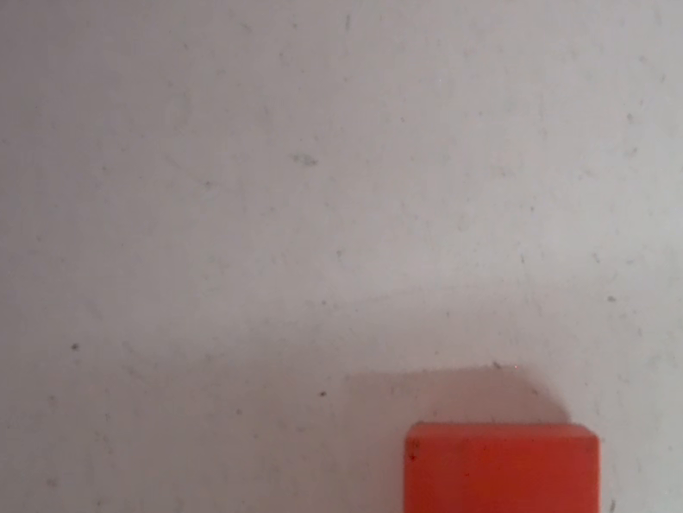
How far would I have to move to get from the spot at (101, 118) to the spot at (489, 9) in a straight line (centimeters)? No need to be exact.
7 centimeters

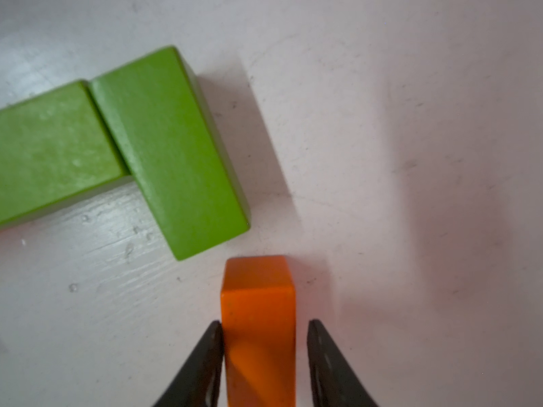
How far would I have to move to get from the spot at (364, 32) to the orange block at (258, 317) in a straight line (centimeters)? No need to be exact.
12 centimeters

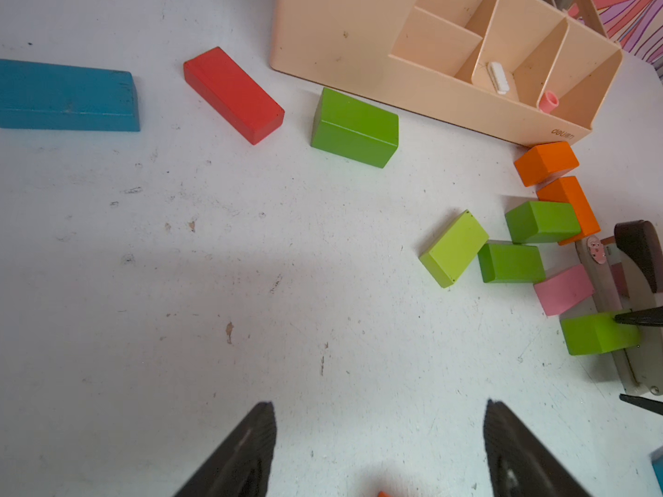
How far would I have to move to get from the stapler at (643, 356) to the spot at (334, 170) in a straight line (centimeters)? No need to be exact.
31 centimeters

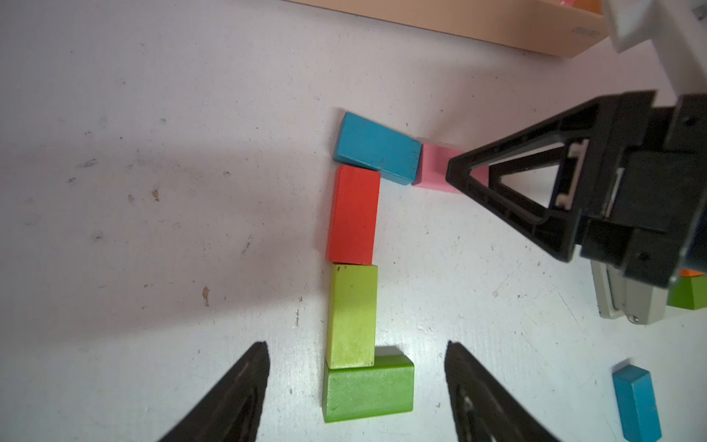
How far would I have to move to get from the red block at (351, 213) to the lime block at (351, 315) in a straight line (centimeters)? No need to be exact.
6 centimeters

